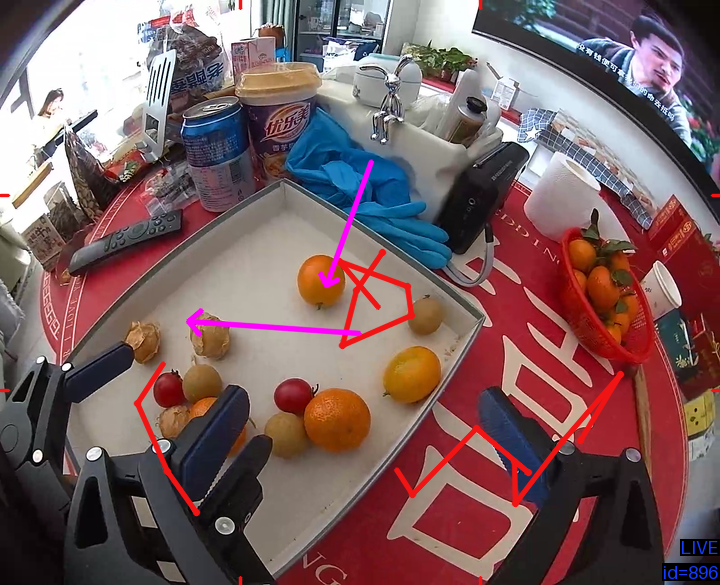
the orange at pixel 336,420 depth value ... 136 millimetres
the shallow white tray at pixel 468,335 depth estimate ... 186 millimetres
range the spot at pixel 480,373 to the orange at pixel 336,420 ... 122 millimetres
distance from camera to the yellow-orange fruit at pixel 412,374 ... 157 millimetres
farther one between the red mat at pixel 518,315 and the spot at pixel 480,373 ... the red mat at pixel 518,315
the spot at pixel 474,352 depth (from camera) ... 206 millimetres
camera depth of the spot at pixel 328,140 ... 231 millimetres
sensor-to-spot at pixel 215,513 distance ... 62 millimetres
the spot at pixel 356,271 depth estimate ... 226 millimetres
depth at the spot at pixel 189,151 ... 184 millimetres
